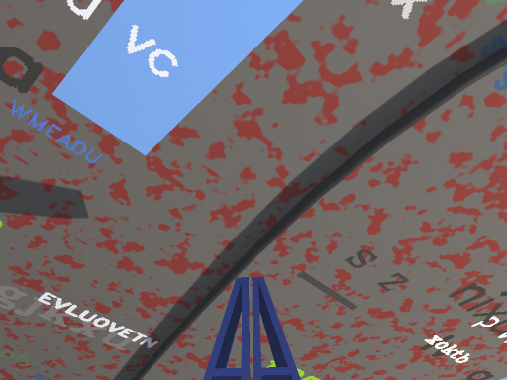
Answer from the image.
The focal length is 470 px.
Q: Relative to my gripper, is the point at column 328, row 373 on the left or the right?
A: right
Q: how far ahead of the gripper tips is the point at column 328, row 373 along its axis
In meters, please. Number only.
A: 0.025
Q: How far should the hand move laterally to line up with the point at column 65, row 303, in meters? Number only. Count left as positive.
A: 0.074
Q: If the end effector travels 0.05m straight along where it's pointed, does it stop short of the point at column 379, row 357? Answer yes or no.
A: No
